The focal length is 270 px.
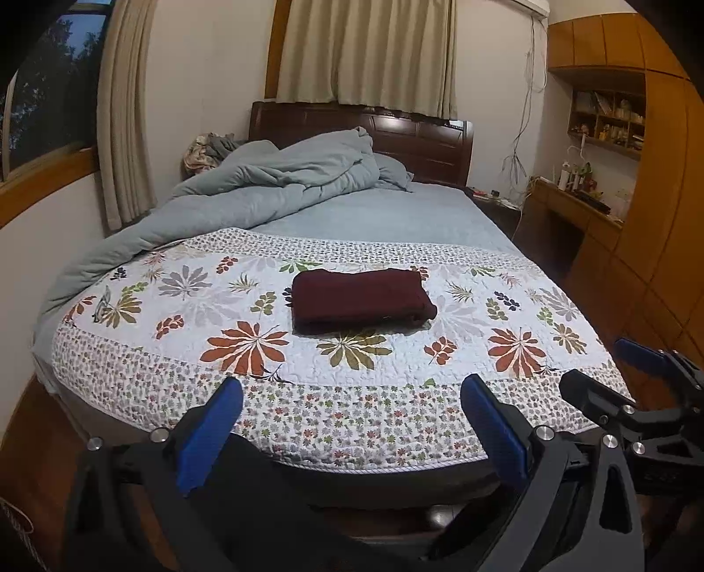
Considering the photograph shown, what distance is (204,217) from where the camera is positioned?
0.848m

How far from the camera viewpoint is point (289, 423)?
15.43 inches

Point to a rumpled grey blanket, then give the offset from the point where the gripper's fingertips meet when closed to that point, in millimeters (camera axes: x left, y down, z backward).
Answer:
[282,176], offset (329, -621, -1033)

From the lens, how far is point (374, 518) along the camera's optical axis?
60.0 centimetres

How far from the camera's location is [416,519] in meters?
0.600

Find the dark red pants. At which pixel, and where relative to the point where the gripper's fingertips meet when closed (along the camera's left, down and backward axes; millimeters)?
(362, 300), offset (-25, -32, -469)

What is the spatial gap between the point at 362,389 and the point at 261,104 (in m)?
2.198

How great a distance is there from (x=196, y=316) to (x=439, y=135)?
207.8cm

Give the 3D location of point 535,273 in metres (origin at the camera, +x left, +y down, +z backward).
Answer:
(-0.697, -0.099, -0.849)

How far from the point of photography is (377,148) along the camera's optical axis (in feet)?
5.984

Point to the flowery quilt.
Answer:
(247, 339)

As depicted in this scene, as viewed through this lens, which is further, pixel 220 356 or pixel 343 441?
pixel 220 356

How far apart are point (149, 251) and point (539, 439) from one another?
1.035m

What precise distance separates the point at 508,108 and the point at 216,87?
247.2 cm

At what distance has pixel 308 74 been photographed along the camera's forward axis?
58.41 inches

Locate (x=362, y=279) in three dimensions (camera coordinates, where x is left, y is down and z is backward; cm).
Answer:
(-2.7, -5.0, -67.4)

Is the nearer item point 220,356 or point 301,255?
point 220,356

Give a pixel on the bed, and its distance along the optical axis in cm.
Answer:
(396, 216), 121.0 cm

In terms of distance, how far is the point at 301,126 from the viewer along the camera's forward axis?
1.744 m

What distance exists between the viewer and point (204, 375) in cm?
42.1

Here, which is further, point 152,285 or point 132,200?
point 132,200
